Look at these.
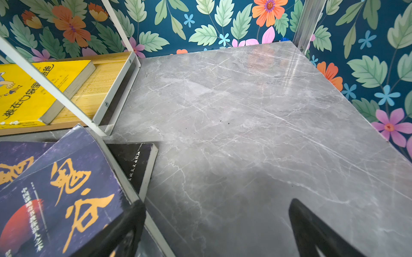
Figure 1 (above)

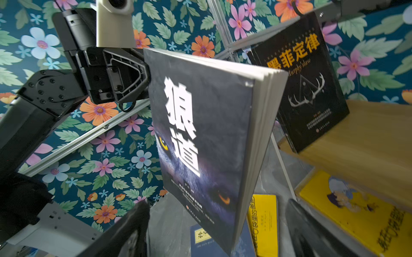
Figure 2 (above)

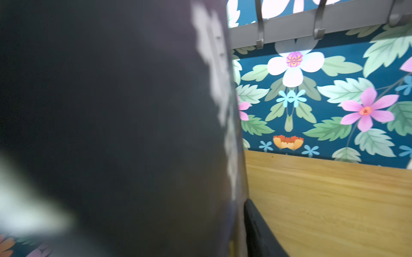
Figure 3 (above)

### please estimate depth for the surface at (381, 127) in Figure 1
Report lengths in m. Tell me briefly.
0.260 m.

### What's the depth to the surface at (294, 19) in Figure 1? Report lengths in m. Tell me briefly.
It's 0.388 m away.

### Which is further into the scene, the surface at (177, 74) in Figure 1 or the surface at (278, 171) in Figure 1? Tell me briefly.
The surface at (177, 74) in Figure 1, it's more distant.

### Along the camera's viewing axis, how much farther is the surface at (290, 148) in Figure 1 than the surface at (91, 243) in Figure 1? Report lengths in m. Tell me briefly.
About 0.134 m.

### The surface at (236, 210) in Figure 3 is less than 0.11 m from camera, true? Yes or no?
Yes

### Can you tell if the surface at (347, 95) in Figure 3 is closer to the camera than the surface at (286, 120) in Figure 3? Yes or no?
Yes

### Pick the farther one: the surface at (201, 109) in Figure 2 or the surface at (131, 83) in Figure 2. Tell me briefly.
The surface at (131, 83) in Figure 2, by depth.

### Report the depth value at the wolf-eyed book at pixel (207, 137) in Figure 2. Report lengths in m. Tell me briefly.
Looks like 0.124 m.

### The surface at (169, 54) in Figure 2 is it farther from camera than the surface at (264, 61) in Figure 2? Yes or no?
No

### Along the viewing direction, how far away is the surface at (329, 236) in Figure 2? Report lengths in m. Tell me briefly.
The depth is 0.057 m.

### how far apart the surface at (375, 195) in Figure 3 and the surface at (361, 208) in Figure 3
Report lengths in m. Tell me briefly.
approx 0.027 m

